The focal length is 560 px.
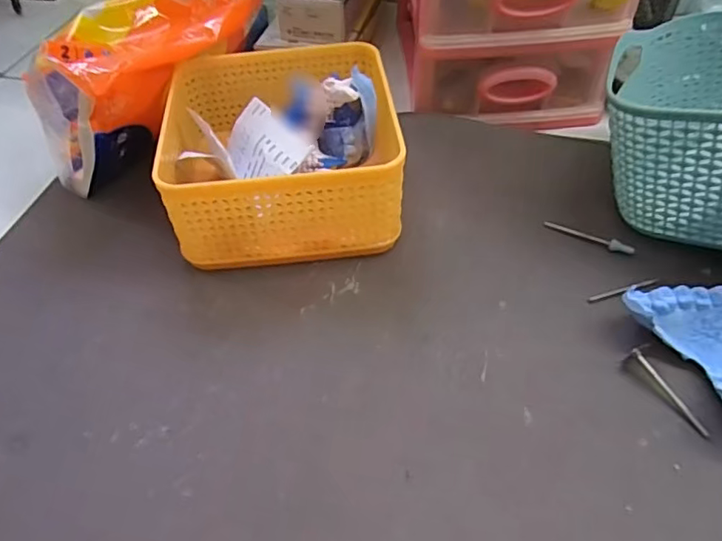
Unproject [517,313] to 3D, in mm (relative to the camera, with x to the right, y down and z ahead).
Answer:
(80, 22, 295)

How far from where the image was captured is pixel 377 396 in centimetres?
26.5

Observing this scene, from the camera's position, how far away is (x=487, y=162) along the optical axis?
37.1cm

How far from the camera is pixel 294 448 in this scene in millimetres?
246

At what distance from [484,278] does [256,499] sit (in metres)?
0.164

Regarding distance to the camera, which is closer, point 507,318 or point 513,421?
point 513,421

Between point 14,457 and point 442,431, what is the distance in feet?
0.645

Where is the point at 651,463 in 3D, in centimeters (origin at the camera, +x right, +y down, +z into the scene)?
(12.1, 8.1, 24.3)

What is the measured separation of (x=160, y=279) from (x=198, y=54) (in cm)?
14.9

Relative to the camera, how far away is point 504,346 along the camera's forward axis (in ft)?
0.923

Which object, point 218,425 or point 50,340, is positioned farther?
point 50,340

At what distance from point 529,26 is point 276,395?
0.888 ft

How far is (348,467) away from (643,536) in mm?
118

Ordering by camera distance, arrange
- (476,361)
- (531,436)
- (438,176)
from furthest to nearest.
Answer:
(438,176) > (476,361) > (531,436)

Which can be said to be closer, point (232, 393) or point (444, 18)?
point (232, 393)

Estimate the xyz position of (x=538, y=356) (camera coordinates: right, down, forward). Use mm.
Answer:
(85, 42, 277)

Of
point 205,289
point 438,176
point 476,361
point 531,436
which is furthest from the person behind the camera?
point 438,176

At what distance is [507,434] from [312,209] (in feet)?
0.472

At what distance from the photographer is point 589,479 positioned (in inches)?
9.41

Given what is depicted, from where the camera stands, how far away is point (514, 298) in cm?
30.2

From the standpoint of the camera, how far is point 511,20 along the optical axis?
0.350 metres

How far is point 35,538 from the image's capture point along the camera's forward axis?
22.4cm

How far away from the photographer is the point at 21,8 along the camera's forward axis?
0.564m
